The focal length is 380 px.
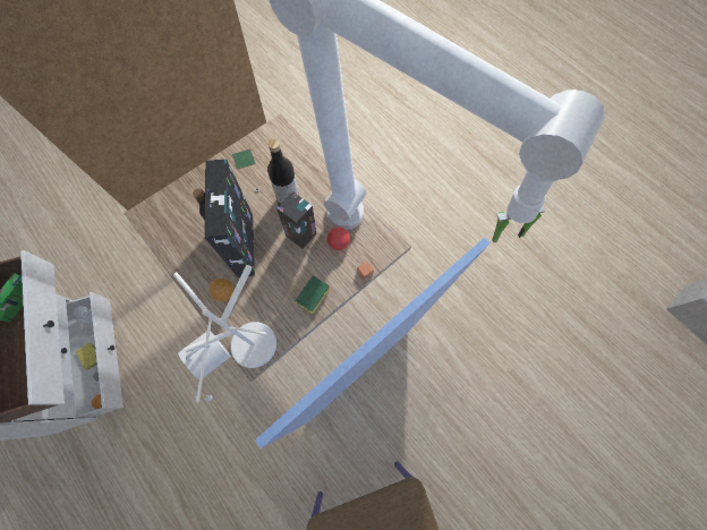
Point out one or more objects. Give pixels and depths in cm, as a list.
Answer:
- bottle (281, 173): 108.8 cm
- mug (212, 357): 94.8 cm
- box (228, 218): 93.2 cm
- tile (244, 159): 133.8 cm

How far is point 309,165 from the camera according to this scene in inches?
52.70

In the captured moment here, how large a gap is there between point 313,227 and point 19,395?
1255 millimetres

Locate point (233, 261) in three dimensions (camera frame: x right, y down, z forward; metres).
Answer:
(-0.333, -0.011, 1.060)

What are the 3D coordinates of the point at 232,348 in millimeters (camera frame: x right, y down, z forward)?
(-349, 240, 1103)

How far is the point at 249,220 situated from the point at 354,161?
1327mm

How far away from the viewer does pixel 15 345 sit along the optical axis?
1.450m

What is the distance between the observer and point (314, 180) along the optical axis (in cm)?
131.9

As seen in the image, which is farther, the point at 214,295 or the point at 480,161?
the point at 480,161

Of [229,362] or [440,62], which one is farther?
[229,362]

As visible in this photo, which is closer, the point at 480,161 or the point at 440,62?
the point at 440,62

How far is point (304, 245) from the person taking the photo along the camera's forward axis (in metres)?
1.218

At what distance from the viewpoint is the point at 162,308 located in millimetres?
2031

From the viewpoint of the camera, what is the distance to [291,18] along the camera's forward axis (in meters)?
0.630

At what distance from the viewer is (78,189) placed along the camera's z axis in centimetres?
225.9

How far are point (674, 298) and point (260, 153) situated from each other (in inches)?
92.60

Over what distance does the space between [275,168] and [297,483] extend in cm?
146.2

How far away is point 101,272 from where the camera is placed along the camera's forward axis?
208.9 cm
